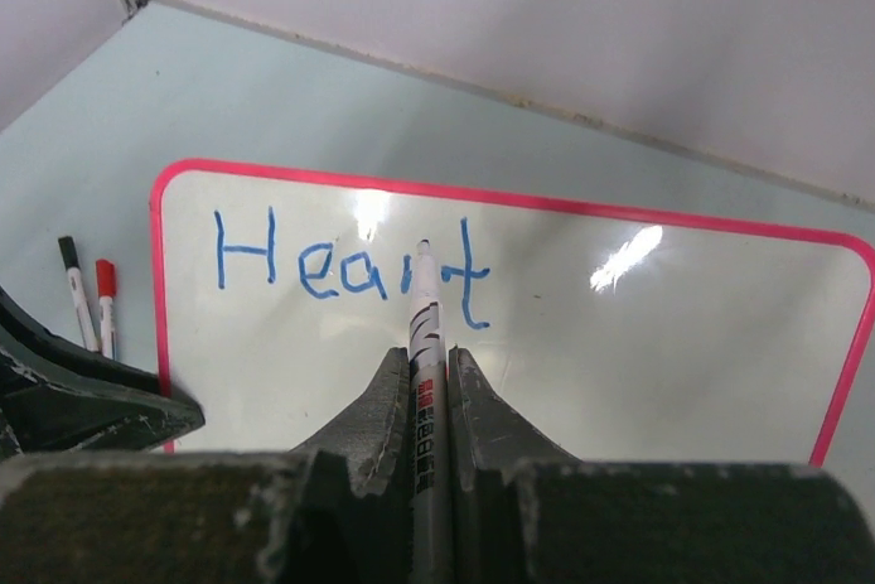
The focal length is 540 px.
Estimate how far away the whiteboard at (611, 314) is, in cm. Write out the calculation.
Actual size ≈ 35.4 cm
Edges: (157, 304), (874, 320)
Apparent size = √((874 − 157)² + (320 − 304)²) = 717 px
Depth = focal length × actual size / apparent size = 540 × 35.4 / 717 = 26.7 cm
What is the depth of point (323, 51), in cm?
66.3
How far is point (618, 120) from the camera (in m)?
0.597
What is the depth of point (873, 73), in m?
0.459
